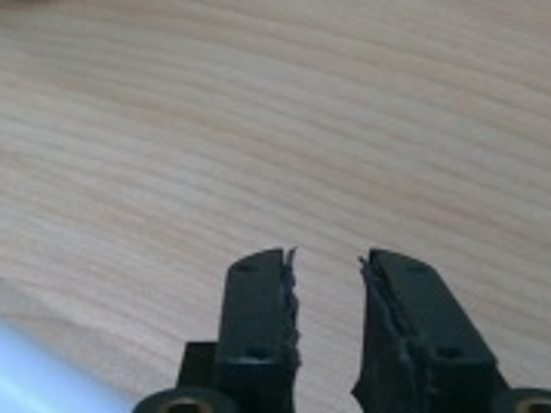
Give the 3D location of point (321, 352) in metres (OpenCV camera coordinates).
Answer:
(0.010, 0.033, 0.148)

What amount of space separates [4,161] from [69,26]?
0.178 ft

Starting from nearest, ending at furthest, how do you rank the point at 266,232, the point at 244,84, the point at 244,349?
the point at 244,349, the point at 266,232, the point at 244,84

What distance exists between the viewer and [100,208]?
174mm

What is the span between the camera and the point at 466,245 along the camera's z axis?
6.41 inches

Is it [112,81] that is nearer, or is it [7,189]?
[7,189]

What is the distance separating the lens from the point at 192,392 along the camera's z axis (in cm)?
7.1

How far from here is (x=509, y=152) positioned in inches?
7.03

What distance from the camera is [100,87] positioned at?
0.198 metres

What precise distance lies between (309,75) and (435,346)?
13.4 centimetres

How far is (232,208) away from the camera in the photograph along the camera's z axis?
172mm

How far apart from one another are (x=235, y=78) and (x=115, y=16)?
0.159ft

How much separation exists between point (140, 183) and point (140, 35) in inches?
2.24

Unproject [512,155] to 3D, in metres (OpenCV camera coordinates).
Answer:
(0.062, -0.013, 0.178)

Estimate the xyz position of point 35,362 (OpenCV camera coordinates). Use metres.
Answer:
(-0.050, 0.033, 0.138)

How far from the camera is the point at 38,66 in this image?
20.5 cm

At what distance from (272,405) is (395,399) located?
1.8 cm

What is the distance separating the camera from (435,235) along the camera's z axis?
16.5 cm

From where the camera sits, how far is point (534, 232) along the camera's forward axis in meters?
0.164

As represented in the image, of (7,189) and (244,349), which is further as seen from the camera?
(7,189)

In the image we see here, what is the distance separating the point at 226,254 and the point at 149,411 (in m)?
0.096

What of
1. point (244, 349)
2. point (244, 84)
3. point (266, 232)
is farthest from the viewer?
point (244, 84)

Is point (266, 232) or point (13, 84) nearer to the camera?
point (266, 232)
